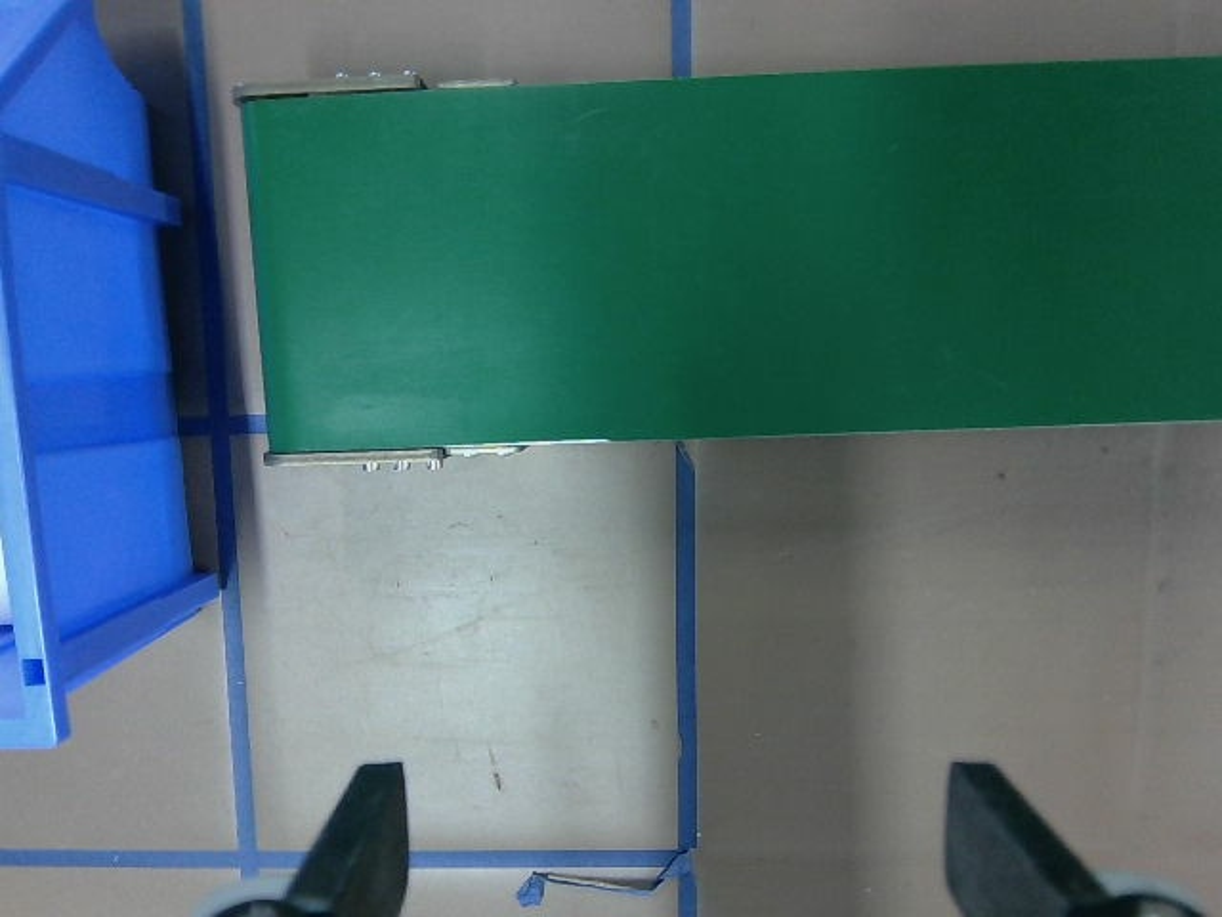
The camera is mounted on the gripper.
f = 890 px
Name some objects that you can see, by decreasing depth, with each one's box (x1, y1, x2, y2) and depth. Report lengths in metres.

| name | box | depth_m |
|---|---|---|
| blue plastic bin | [0, 0, 218, 749] | 0.373 |
| green conveyor belt | [242, 59, 1222, 453] | 0.371 |

